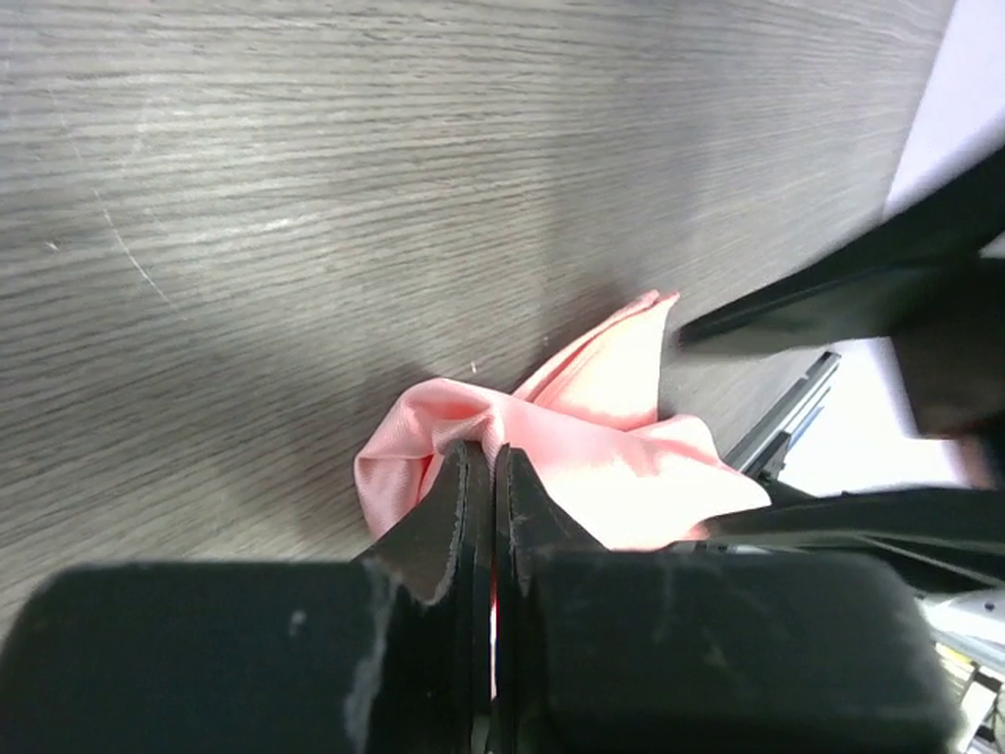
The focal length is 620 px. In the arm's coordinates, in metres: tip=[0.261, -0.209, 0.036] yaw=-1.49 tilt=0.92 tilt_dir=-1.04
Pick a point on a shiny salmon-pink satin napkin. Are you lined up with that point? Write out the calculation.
Shiny salmon-pink satin napkin: pixel (654, 486)
Going straight down, the gripper lands at: (446, 433)
Gap right in the image ≈ 0.081 m
Gap up in the image ≈ -0.056 m
Image right, in the arm's axes = (cos(yaw), sin(yaw)) = (cos(-1.49), sin(-1.49)) = (0.081, -0.997)
Image up, in the arm's axes = (-sin(yaw), cos(yaw)) = (0.997, 0.081)
Move = gap right * image right + gap up * image up = 0.081 * (0.081, -0.997) + (-0.056) * (0.997, 0.081) = (-0.049, -0.085) m
Goal = tip + move = (0.261, -0.209) + (-0.049, -0.085) = (0.212, -0.294) m
Length of the move = sqrt((-0.049)^2 + (-0.085)^2) = 0.098 m
Lined up (within 0.02 m)? 0.098 >= 0.02, so no
